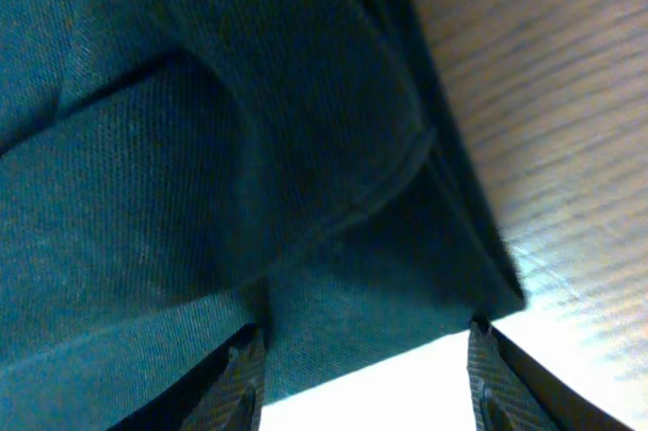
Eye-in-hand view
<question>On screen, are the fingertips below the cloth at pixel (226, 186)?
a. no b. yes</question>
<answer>b</answer>
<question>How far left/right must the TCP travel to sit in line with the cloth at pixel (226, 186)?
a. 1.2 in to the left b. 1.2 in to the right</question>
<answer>a</answer>
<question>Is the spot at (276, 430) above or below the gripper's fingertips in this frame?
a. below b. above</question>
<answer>a</answer>
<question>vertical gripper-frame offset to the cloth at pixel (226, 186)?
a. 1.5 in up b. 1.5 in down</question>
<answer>a</answer>
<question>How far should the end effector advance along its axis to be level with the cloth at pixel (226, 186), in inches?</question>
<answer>0.4 in.</answer>
